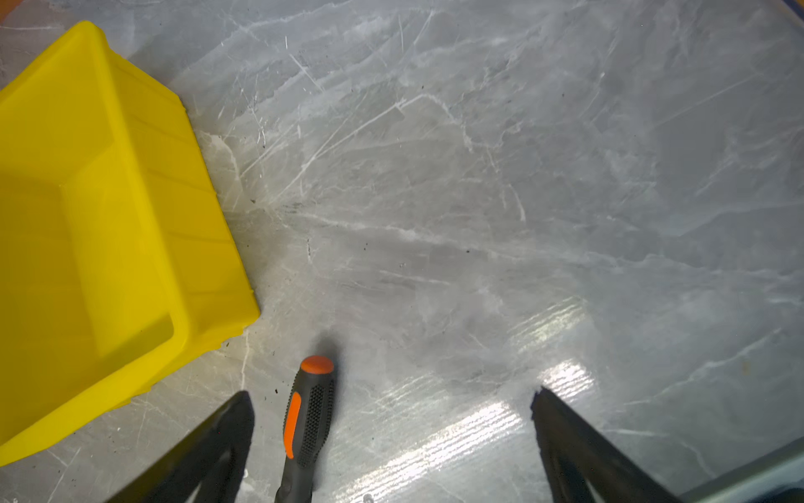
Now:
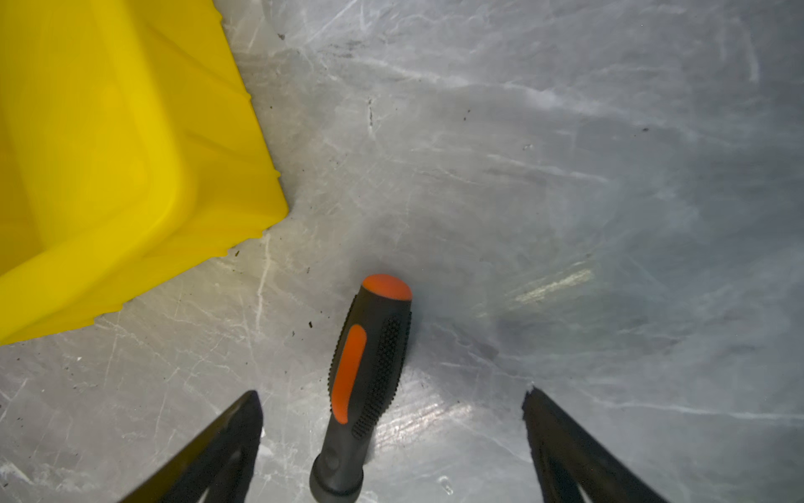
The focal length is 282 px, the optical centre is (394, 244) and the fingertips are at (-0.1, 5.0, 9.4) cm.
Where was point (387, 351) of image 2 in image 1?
[314, 408]
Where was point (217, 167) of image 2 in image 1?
[211, 306]
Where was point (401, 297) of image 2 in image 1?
[323, 371]
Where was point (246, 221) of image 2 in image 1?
[231, 328]
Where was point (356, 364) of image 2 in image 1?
[295, 419]
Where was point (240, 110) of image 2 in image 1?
[227, 254]
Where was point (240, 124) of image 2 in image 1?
[226, 266]
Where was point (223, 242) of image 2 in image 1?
[218, 340]
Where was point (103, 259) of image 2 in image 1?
[144, 376]
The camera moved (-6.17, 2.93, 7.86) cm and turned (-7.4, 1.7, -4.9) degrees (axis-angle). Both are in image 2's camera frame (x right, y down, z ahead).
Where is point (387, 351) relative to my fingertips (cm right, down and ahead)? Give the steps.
Same point in image 1: (314, 408)
Lens distortion: small
With the camera's turn undone = (314, 408) rotated by (7.4, -1.7, 4.9) degrees = (299, 357)
Disparity in x = 299 − 387 = -88 px
Pixels from centre = 299 − 394 = -95 px
Depth = (focal length × move right − pixels from centre × move ahead) / disparity = (282 × (-6.17) − (-95) × 7.86) / (-88) = (-1739.94 − (-746.7)) / (-88) = -993.24 / (-88) = 11.3 cm
Right of the camera ≈ -0.3 cm
Down from the camera ≈ 4.0 cm
Offset = (right, down, depth) − fingertips = (-0.3, 4.0, 11.3) − (-0.1, 5.0, 9.4) = (-0.2, -1.0, 1.9) cm
Would closing now pinch that exact spot? no
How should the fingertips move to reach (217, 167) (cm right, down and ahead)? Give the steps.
Same point in image 1: (211, 306)
Lens distortion: small, but non-square pixels can throw off triangulation
Depth ≈ 10.2 cm
Right of the camera ≈ -6.4 cm
Down from the camera ≈ -2.6 cm
Offset = (right, down, depth) − fingertips = (-6.4, -2.6, 10.2) − (-0.1, 5.0, 9.4) = (-6.3, -7.6, 0.8) cm
Would closing now pinch that exact spot? no
